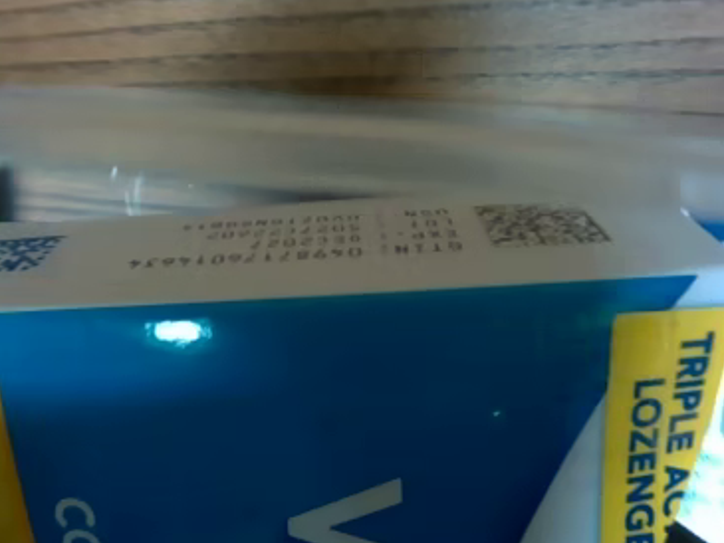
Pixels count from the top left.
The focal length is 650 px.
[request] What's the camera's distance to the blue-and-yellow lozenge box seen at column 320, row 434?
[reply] Approximately 5.9 cm.
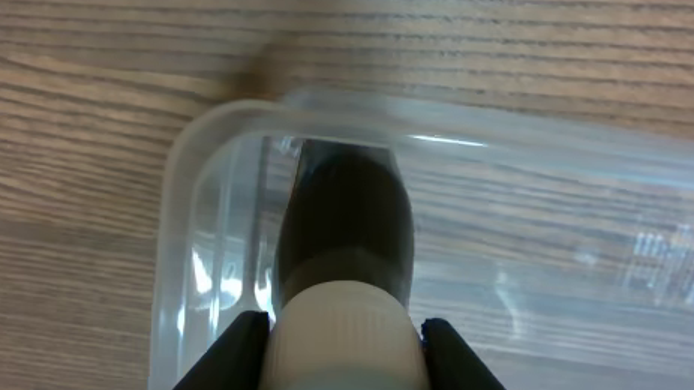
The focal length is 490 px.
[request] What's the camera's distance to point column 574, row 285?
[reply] Approximately 22.7 cm.
